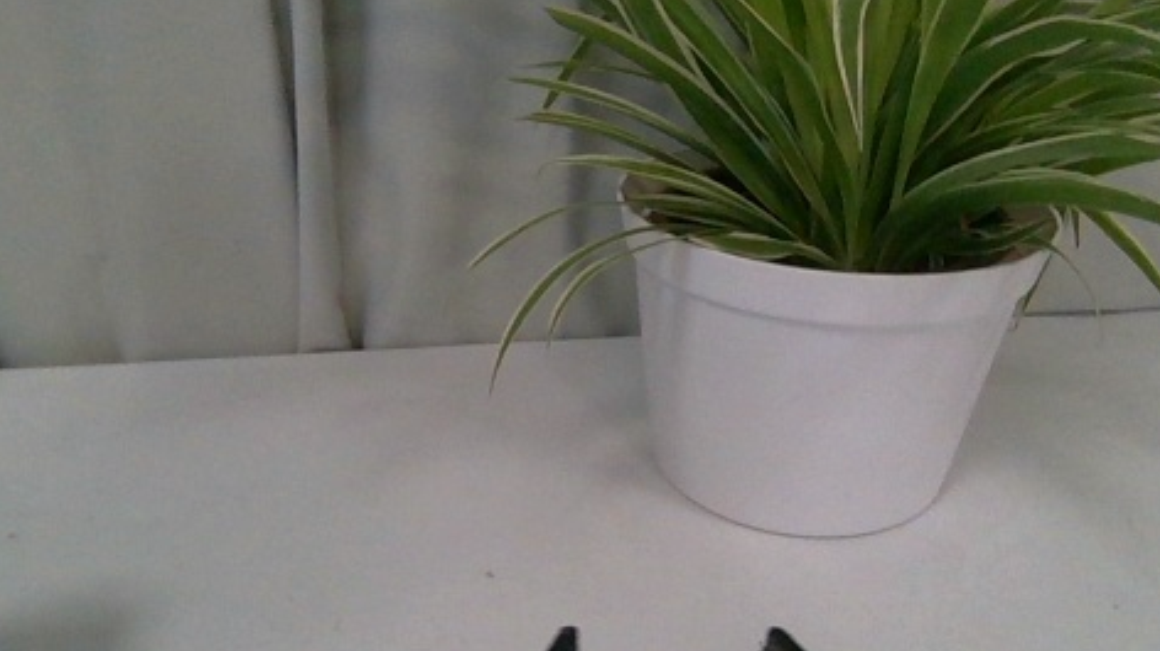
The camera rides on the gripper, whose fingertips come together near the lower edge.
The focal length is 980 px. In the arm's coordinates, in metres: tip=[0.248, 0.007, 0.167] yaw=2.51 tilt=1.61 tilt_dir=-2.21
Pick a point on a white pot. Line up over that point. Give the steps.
White pot: at (809, 391)
Spot straight below the gripper: below the image
Offset right in the image ≈ 0.084 m
Offset up in the image ≈ 0.267 m
Image right, in the arm's axes = (cos(yaw), sin(yaw)) = (cos(2.51), sin(2.51)) = (-0.807, 0.590)
Image up, in the arm's axes = (-sin(yaw), cos(yaw)) = (-0.590, -0.807)
Move = offset right × image right + offset up × image up = 0.084 × (-0.807, 0.590) + 0.267 × (-0.590, -0.807) = (-0.225, -0.166) m
Target = tip + move = (0.248, 0.007) + (-0.225, -0.166) = (0.023, -0.159) m
Distance to move = √((-0.225)² + (-0.166)²) = 0.280 m
Lined up before the move (within 0.02 m)? 0.280 ≥ 0.02, so no
